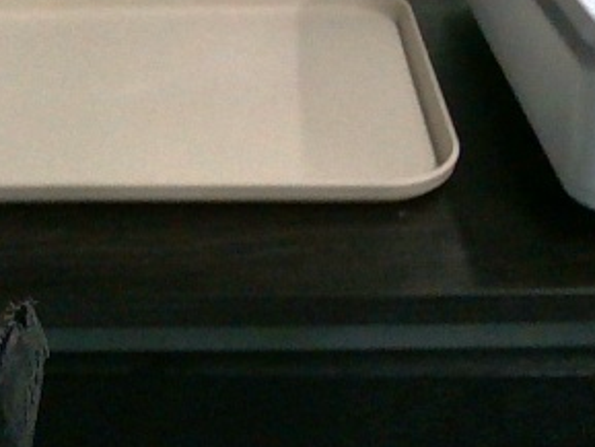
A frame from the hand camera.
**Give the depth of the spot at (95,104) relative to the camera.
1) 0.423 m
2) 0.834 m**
1) 0.423 m

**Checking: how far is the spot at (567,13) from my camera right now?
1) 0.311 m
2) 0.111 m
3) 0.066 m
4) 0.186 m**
1) 0.311 m

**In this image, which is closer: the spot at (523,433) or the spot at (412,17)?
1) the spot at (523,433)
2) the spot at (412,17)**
1) the spot at (523,433)

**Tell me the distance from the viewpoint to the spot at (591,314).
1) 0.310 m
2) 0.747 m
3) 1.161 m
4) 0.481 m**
1) 0.310 m

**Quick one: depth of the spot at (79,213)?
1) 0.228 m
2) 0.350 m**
2) 0.350 m

